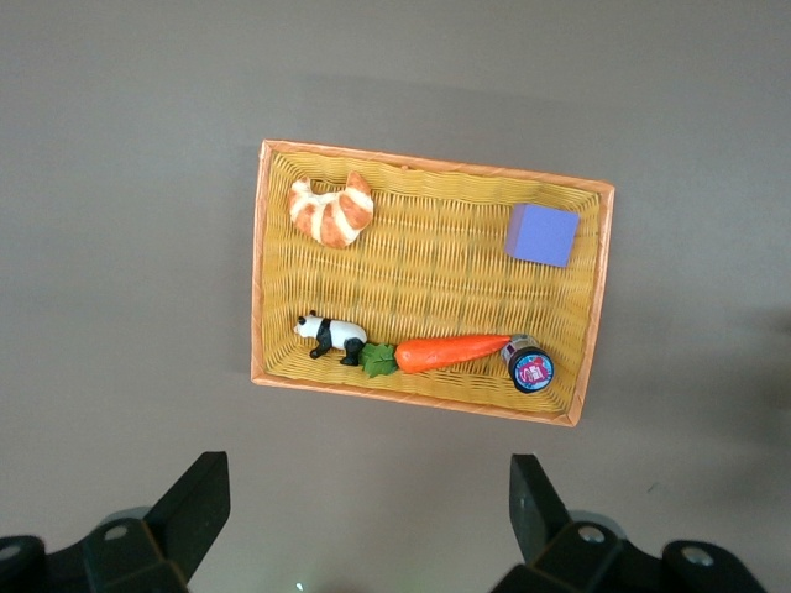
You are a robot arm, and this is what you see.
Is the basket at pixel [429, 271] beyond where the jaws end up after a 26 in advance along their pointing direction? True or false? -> false
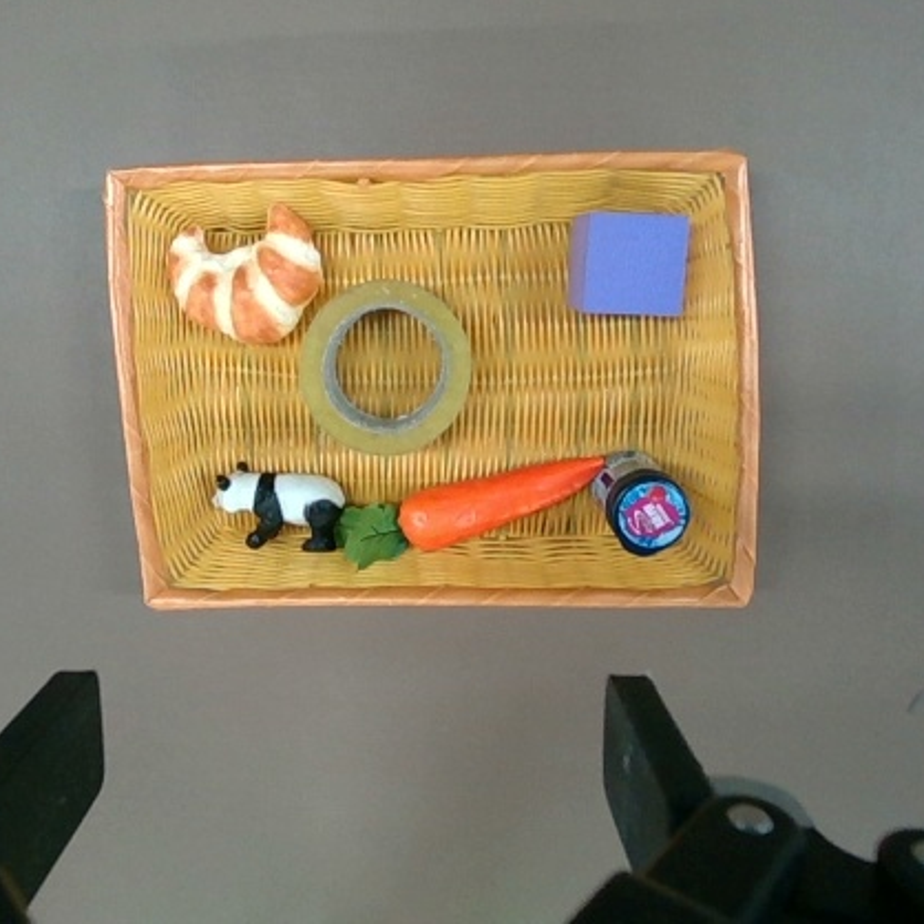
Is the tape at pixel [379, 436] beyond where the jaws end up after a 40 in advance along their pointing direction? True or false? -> false
